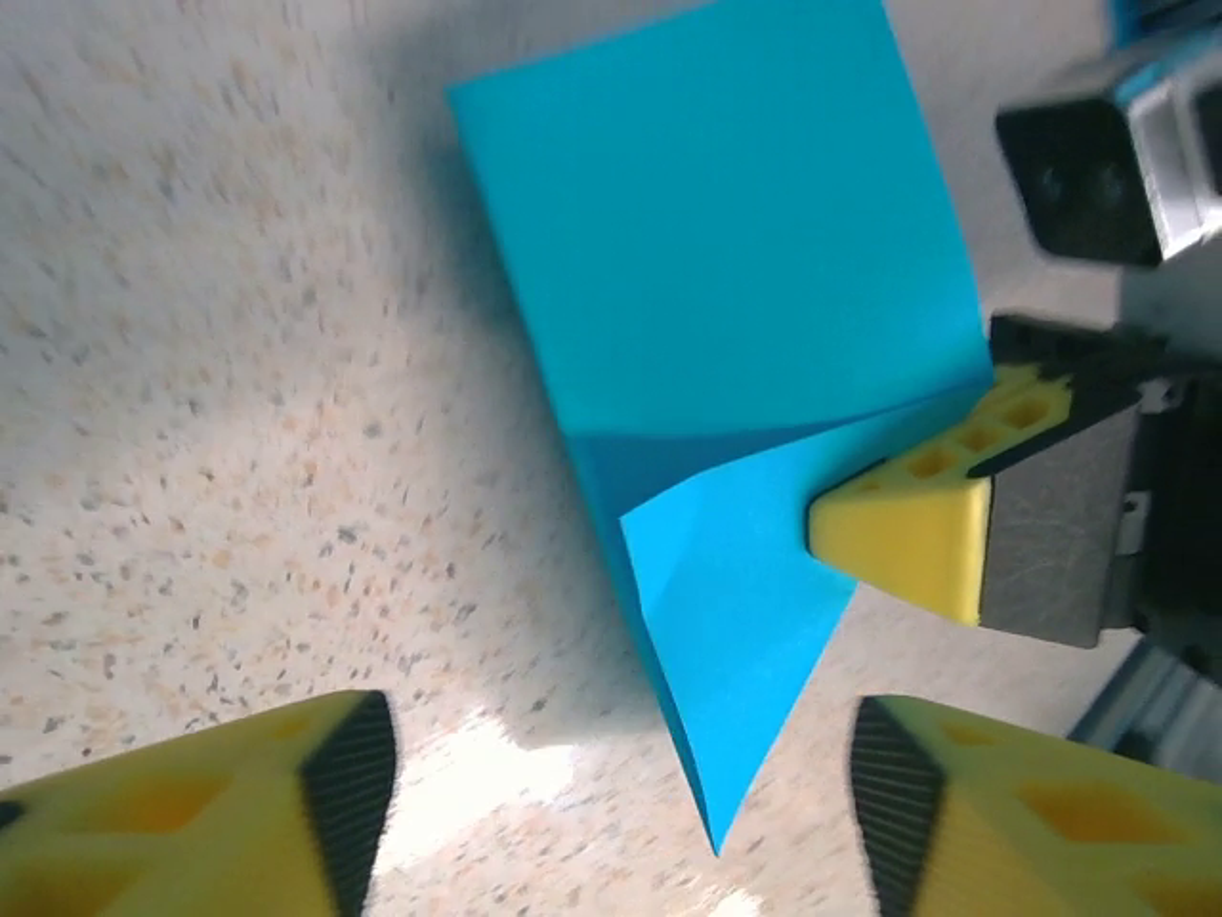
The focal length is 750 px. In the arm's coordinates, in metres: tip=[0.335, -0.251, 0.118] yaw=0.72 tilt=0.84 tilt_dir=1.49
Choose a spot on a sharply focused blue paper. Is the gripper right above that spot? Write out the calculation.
Sharply focused blue paper: at (732, 243)
Where the gripper would land: (342, 623)
Error right in the image ≈ 0.060 m
Error up in the image ≈ 0.086 m
Image right, in the arm's axes = (cos(yaw), sin(yaw)) = (cos(0.72), sin(0.72)) = (0.752, 0.659)
Image up, in the arm's axes = (-sin(yaw), cos(yaw)) = (-0.659, 0.752)
Move = error right * image right + error up * image up = 0.060 * (0.752, 0.659) + 0.086 * (-0.659, 0.752) = (-0.012, 0.104) m
Goal = tip + move = (0.335, -0.251) + (-0.012, 0.104) = (0.323, -0.147) m
Length of the move = sqrt((-0.012)^2 + 0.104^2) = 0.105 m
Lined up (within 0.02 m)? 0.105 >= 0.02, so no
